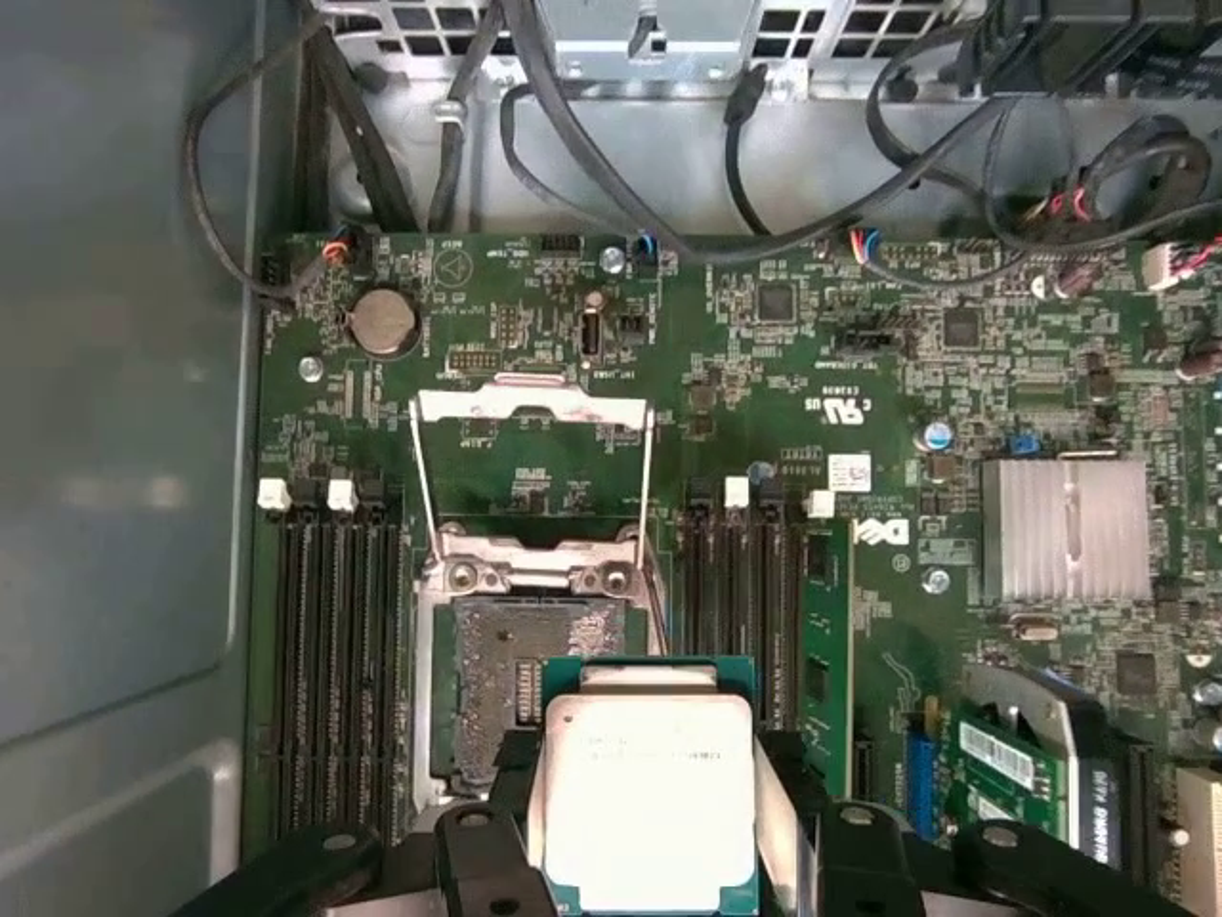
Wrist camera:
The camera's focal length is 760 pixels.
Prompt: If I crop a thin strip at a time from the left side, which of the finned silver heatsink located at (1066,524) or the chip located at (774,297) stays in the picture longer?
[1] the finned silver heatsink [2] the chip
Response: [1] the finned silver heatsink

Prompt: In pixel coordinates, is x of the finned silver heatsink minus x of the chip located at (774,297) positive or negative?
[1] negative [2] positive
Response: [2] positive

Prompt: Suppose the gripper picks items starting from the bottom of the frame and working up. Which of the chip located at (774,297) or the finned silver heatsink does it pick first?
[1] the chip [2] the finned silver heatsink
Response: [2] the finned silver heatsink

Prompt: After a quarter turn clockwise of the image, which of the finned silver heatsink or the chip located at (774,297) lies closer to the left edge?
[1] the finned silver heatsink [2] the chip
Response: [1] the finned silver heatsink

